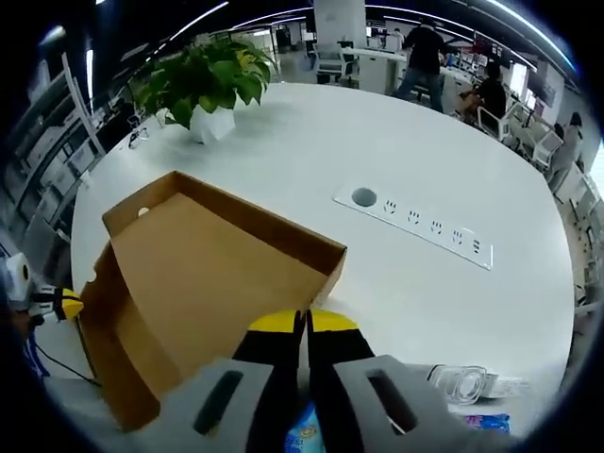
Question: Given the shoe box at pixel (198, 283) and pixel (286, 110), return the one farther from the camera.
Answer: pixel (286, 110)

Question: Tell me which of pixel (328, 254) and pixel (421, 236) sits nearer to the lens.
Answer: pixel (328, 254)

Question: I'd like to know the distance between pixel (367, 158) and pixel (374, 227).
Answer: 170 millimeters

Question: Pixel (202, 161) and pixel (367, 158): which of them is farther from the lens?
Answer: pixel (202, 161)

